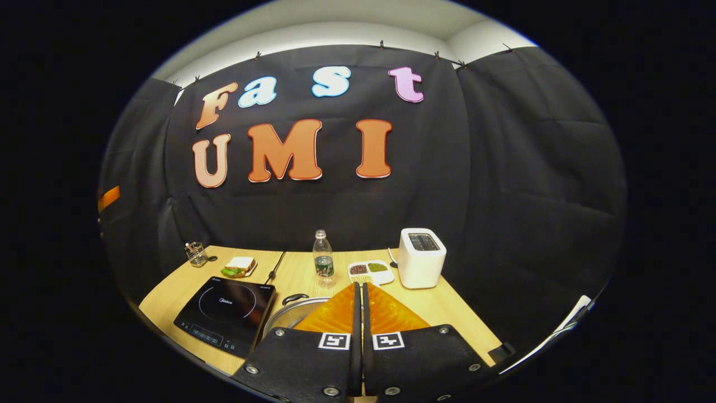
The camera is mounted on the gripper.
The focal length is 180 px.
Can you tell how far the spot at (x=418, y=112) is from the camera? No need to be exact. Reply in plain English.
Estimated at 0.78 m.
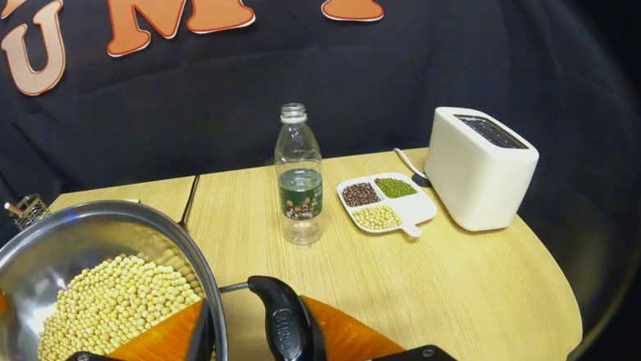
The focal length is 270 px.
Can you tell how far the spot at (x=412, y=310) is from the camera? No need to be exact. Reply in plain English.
Estimated at 0.28 m.
